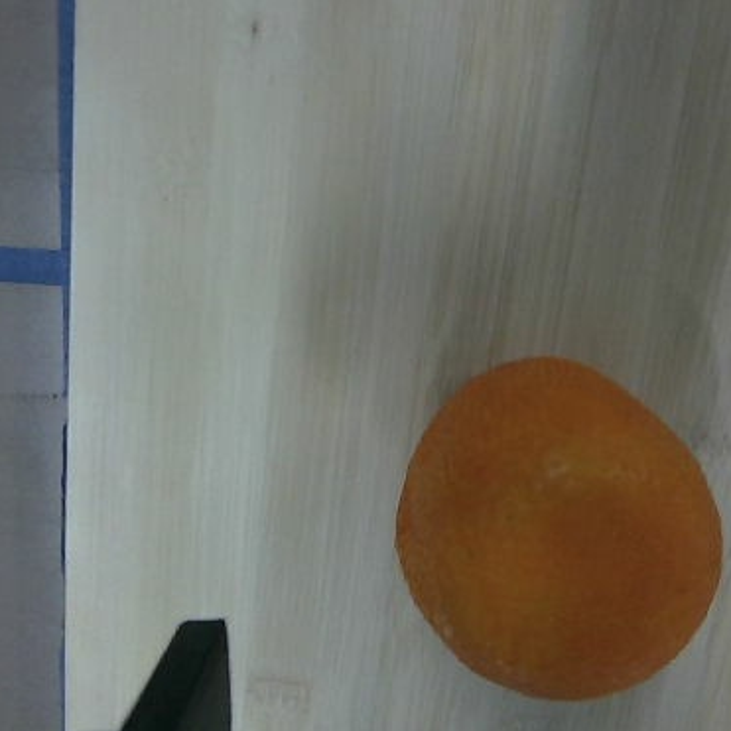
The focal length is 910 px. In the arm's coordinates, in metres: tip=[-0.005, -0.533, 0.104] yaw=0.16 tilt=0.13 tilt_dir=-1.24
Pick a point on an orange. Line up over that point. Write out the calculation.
Orange: pixel (556, 527)
Spot straight below the gripper: (487, 567)
Offset right in the picture: about 0.014 m
Offset up in the picture: about 0.008 m
Picture right, in the arm's axes = (cos(yaw), sin(yaw)) = (cos(0.16), sin(0.16)) = (0.987, 0.159)
Picture up, in the arm's axes = (-sin(yaw), cos(yaw)) = (-0.159, 0.987)
Move = offset right * picture right + offset up * picture up = 0.014 * (0.987, 0.159) + 0.008 * (-0.159, 0.987) = (0.013, 0.010) m
Goal = tip + move = (-0.005, -0.533) + (0.013, 0.010) = (0.008, -0.523) m
Distance to move = sqrt(0.013^2 + 0.010^2) = 0.016 m
Lined up before moving (within 0.02 m)? 0.016 < 0.02, so yes
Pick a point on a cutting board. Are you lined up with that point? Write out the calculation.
Cutting board: pixel (286, 233)
Spot straight below the gripper: (487, 567)
Offset right in the picture: about -0.046 m
Offset up in the picture: about 0.058 m
Picture right, in the arm's axes = (cos(yaw), sin(yaw)) = (cos(0.16), sin(0.16)) = (0.987, 0.159)
Picture up, in the arm's axes = (-sin(yaw), cos(yaw)) = (-0.159, 0.987)
Move = offset right * picture right + offset up * picture up = -0.046 * (0.987, 0.159) + 0.058 * (-0.159, 0.987) = (-0.055, 0.050) m
Goal = tip + move = (-0.005, -0.533) + (-0.055, 0.050) = (-0.060, -0.483) m
Distance to move = sqrt((-0.055)^2 + 0.050^2) = 0.074 m
Lined up (within 0.02 m)? 0.074 >= 0.02, so no
